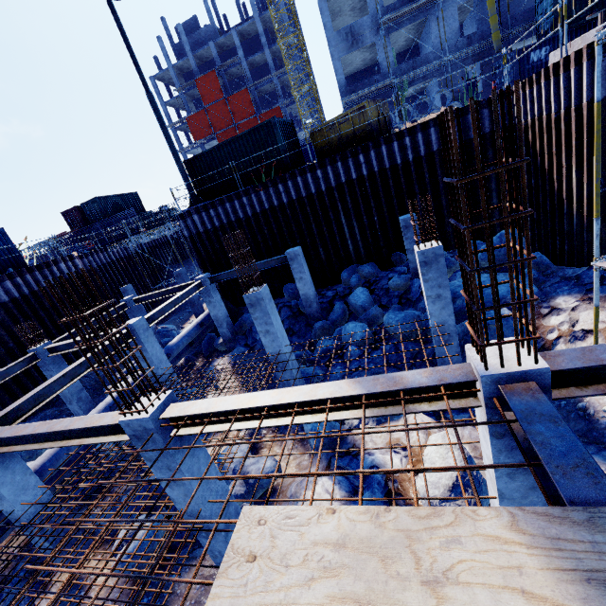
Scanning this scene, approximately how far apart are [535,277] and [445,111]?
9.26m

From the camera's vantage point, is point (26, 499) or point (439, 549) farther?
point (26, 499)

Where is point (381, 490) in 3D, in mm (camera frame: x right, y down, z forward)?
(1532, 3686, 5941)

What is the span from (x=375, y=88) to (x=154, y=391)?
1096 inches

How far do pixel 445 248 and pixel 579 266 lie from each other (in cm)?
566

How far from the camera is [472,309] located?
9.57 feet

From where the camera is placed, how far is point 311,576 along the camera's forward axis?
2.07 metres

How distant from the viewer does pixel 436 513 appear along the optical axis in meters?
2.17

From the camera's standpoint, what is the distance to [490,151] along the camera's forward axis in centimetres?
1250

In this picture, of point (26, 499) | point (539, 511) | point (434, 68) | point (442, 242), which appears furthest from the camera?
point (434, 68)

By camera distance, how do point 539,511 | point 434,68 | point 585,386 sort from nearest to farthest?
point 539,511, point 585,386, point 434,68

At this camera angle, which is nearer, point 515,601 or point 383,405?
point 515,601

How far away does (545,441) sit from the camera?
2430 millimetres

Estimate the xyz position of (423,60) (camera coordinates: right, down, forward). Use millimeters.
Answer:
(9556, -19225, 23984)

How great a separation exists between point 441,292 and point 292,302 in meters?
9.06

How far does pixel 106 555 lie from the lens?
7.66 metres

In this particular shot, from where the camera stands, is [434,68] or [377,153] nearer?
[377,153]

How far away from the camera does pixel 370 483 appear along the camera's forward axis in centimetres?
625

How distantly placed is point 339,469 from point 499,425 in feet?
15.7

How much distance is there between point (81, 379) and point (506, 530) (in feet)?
68.3

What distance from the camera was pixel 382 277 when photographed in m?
14.4

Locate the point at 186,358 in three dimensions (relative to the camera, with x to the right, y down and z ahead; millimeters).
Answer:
(-6802, 3222, 17625)

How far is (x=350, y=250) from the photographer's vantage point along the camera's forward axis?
50.4 feet
